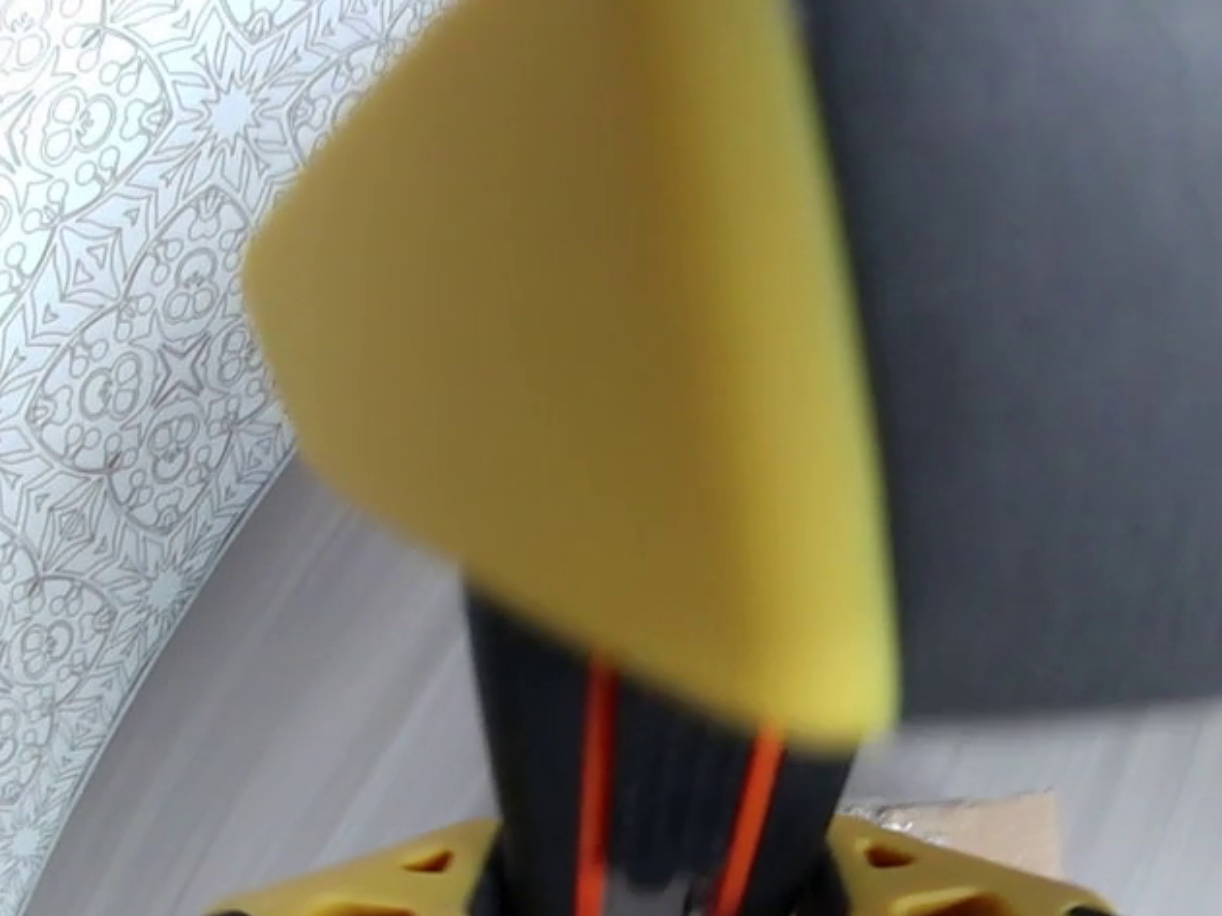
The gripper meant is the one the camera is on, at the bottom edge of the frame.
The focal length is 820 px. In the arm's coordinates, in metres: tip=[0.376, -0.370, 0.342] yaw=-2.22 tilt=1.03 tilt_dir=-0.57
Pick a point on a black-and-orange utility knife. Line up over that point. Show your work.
Black-and-orange utility knife: at (661, 800)
Spot straight below the gripper: (659, 861)
Error right in the image ~ 0.003 m
Error up in the image ~ 0.004 m
Image right, in the arm's axes = (cos(yaw), sin(yaw)) = (cos(-2.22), sin(-2.22)) = (-0.605, -0.797)
Image up, in the arm's axes = (-sin(yaw), cos(yaw)) = (0.797, -0.605)
Move = error right * image right + error up * image up = 0.003 * (-0.605, -0.797) + 0.004 * (0.797, -0.605) = (0.001, -0.005) m
Target = tip + move = (0.376, -0.370) + (0.001, -0.005) = (0.377, -0.375) m
Length of the move = sqrt(0.001**2 + (-0.005)**2) = 0.005 m
Lined up already (within 0.02 m)? 0.005 < 0.02, so yes
